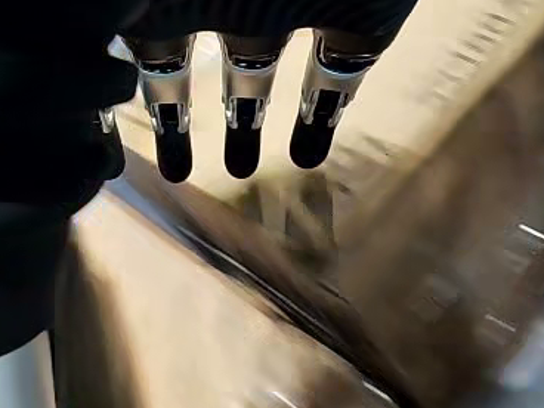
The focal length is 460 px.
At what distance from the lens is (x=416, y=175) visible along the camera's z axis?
5.96 inches

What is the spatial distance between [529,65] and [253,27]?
4.81 inches

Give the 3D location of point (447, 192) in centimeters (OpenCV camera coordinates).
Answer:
(5.7, -0.3, 16.2)

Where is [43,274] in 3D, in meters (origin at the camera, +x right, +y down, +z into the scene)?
(-0.031, 0.009, 0.059)

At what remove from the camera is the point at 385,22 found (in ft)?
0.318

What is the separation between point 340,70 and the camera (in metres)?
0.122

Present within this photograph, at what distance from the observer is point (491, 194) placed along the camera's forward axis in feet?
0.584

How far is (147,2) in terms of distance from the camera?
0.059 metres

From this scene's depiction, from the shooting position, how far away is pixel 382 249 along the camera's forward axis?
5.91 inches

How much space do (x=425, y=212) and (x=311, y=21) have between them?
0.087 m

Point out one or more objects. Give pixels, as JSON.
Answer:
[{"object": "upright cardboard box", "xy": [466, 93]}]

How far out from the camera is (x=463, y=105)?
158mm

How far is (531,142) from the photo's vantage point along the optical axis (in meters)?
0.185
